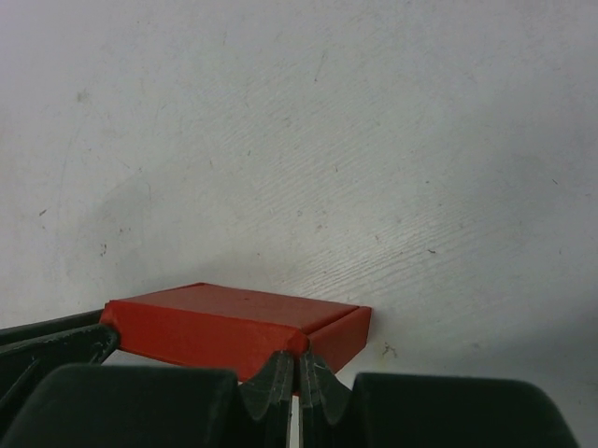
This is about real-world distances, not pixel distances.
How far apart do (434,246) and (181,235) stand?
0.610ft

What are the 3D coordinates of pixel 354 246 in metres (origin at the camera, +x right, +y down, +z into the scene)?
(0.035, 0.015, 0.223)

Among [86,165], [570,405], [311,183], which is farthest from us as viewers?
[86,165]

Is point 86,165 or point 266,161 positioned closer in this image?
point 266,161

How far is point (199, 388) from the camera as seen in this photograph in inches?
1.59

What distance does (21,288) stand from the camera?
374 mm

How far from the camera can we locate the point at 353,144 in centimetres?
23.3

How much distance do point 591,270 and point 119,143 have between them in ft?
1.176

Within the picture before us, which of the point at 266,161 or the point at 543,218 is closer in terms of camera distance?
the point at 543,218

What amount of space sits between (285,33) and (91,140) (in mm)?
221

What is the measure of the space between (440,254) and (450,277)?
1.3cm

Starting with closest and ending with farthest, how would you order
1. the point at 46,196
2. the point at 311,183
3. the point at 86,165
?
the point at 311,183, the point at 86,165, the point at 46,196

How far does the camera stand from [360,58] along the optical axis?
0.240 metres

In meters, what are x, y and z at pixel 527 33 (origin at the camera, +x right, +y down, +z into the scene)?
(0.125, -0.103, 0.197)

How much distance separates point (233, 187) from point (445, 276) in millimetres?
156

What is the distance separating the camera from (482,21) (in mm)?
209

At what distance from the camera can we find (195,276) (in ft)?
0.899

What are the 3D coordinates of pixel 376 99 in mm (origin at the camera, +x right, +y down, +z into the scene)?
(50, -78, 231)

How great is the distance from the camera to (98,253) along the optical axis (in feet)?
1.076

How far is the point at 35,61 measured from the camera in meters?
0.432

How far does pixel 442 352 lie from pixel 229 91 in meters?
0.234

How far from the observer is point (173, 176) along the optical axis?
0.300 metres

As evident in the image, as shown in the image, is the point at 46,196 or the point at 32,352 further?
the point at 46,196
